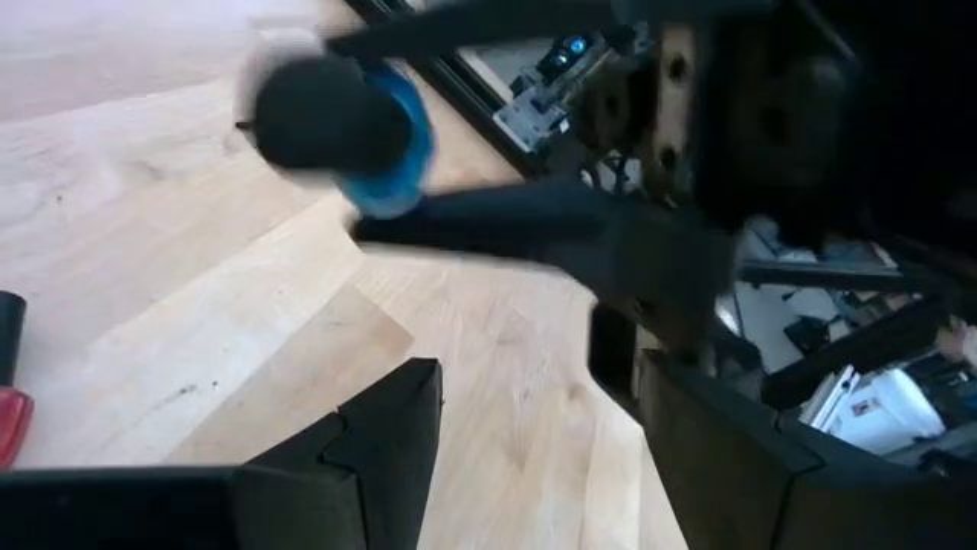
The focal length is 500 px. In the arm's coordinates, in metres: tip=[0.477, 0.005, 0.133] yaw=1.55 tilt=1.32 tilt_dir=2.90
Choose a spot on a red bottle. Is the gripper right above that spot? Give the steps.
Red bottle: at (11, 312)
Where the gripper would land: below the image
Error right in the image ≈ -0.111 m
Error up in the image ≈ 0.039 m
Image right, in the arm's axes = (cos(yaw), sin(yaw)) = (cos(1.55), sin(1.55)) = (0.021, 1.000)
Image up, in the arm's axes = (-sin(yaw), cos(yaw)) = (-1.000, 0.021)
Move = error right × image right + error up × image up = -0.111 × (0.021, 1.000) + 0.039 × (-1.000, 0.021) = (-0.041, -0.110) m
Goal = tip + move = (0.477, 0.005) + (-0.041, -0.110) = (0.436, -0.105) m
Distance to move = √((-0.041)² + (-0.110)²) = 0.117 m
Lined up (within 0.02 m)? 0.117 ≥ 0.02, so no
